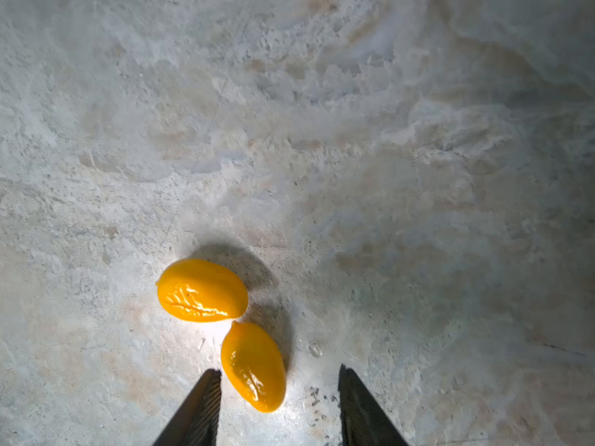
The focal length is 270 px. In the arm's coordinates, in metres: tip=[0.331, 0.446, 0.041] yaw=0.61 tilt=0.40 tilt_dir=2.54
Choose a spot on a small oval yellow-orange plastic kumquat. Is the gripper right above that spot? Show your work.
Small oval yellow-orange plastic kumquat: at (252, 357)
Where the gripper would land: (281, 352)
Error right in the image ≈ -0.011 m
Error up in the image ≈ 0.000 m
Image right, in the arm's axes = (cos(yaw), sin(yaw)) = (cos(0.61), sin(0.61)) = (0.820, 0.573)
Image up, in the arm's axes = (-sin(yaw), cos(yaw)) = (-0.573, 0.820)
Move = error right × image right + error up × image up = -0.011 × (0.820, 0.573) + 0.000 × (-0.573, 0.820) = (-0.009, -0.006) m
New position = tip + move = (0.331, 0.446) + (-0.009, -0.006) = (0.322, 0.440) m
Distance to move = √((-0.009)² + (-0.006)²) = 0.011 m
Lined up (within 0.02 m)? 0.011 < 0.02, so yes
